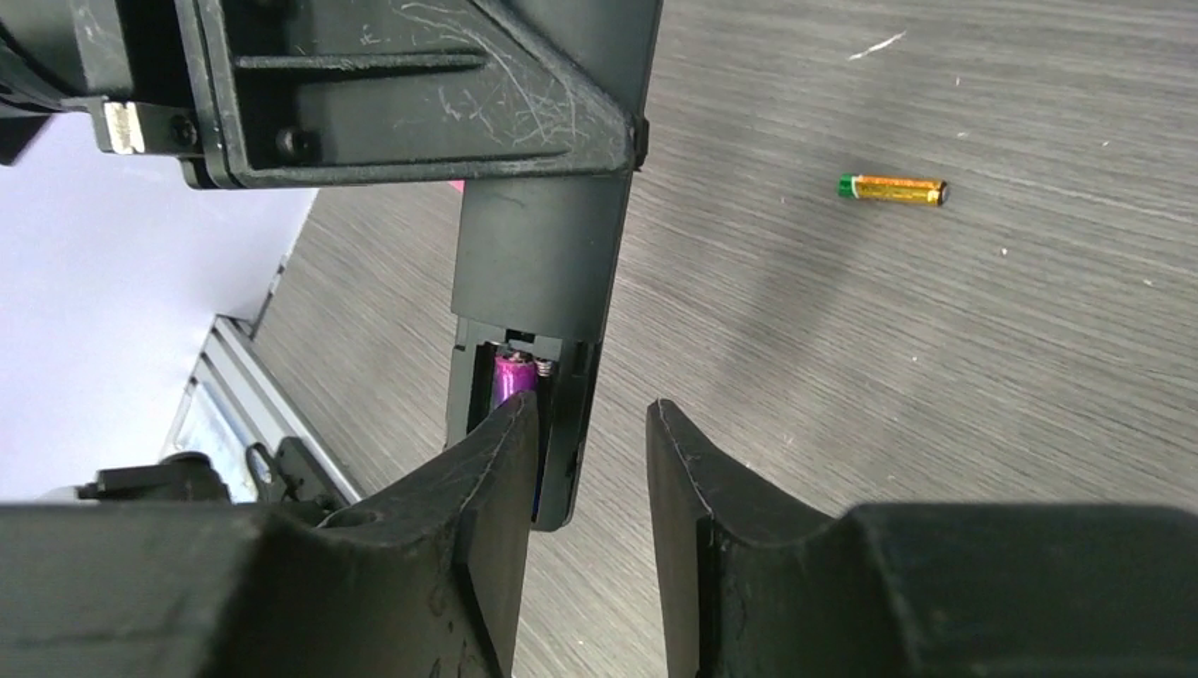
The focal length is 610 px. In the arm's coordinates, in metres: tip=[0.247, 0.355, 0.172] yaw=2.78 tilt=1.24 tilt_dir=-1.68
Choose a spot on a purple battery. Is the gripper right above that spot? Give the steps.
Purple battery: at (513, 363)
Where the gripper would land: (589, 410)
Error right in the image ≈ -0.014 m
Error up in the image ≈ 0.011 m
Image right, in the arm's axes = (cos(yaw), sin(yaw)) = (cos(2.78), sin(2.78)) = (-0.935, 0.354)
Image up, in the arm's axes = (-sin(yaw), cos(yaw)) = (-0.354, -0.935)
Move = error right × image right + error up × image up = -0.014 × (-0.935, 0.354) + 0.011 × (-0.354, -0.935) = (0.009, -0.015) m
Goal = tip + move = (0.247, 0.355) + (0.009, -0.015) = (0.256, 0.340) m
Length of the move = √(0.009² + (-0.015)²) = 0.017 m
Lined up (within 0.02 m)? 0.017 < 0.02, so yes
